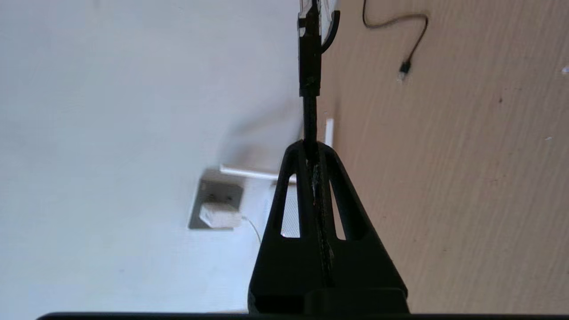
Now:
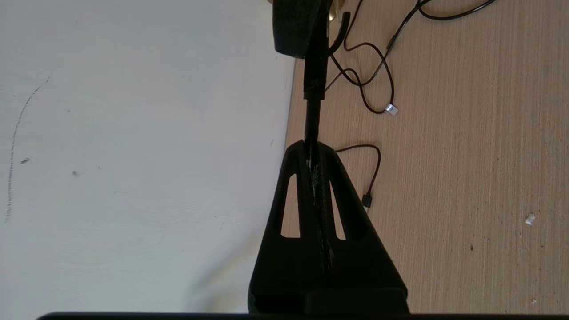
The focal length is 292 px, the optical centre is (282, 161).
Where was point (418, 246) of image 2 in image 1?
[449, 105]
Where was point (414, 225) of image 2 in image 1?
[449, 86]
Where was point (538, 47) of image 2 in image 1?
out of view
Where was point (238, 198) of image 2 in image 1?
[279, 62]
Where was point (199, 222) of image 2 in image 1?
[244, 71]
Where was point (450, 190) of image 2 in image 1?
[493, 50]
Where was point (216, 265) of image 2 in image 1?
[253, 118]
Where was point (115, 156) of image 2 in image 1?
out of view
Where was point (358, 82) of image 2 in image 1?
out of view
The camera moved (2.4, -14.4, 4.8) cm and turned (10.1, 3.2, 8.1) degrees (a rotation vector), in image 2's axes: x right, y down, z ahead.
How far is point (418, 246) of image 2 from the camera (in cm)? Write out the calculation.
Match in image 1: (449, 105)
Lens distortion: small
Corrected for the turn = (449, 105) rotated by (-10.1, -3.2, -8.1) degrees = (419, 137)
Disparity in y = 137 - 246 = -109 px
Pixels from centre = 137 - 161 = -24 px
Depth = (focal length * move down - pixels from centre * move ahead) / disparity = (292 * (-14.4) - (-24) * 4.8) / (-109) = (-4204.8 - (-115.2)) / (-109) = -4089.6 / (-109) = 37.5 cm
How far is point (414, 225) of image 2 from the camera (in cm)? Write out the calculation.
Match in image 1: (449, 86)
Lens distortion: small
Corrected for the turn = (449, 86) rotated by (-10.1, -3.2, -8.1) degrees = (415, 120)
Disparity in y = 120 - 225 = -105 px
Pixels from centre = 120 - 161 = -41 px
Depth = (focal length * move down - pixels from centre * move ahead) / disparity = (292 * (-14.4) - (-41) * 4.8) / (-105) = (-4204.8 - (-196.8)) / (-105) = -4008 / (-105) = 38.2 cm
